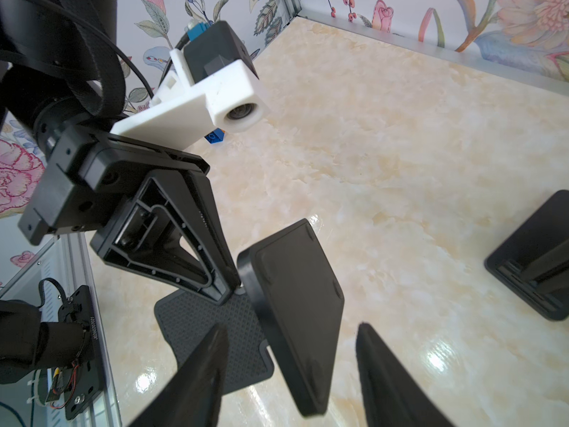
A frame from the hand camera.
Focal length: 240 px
- To grab the black stand at (563, 276), do I steer left or right?
Options: left | right
- right
- If the gripper moves 140 mm in the direction it points, is it still short of the black stand at (563, 276), or not?
Options: Yes | No
- No
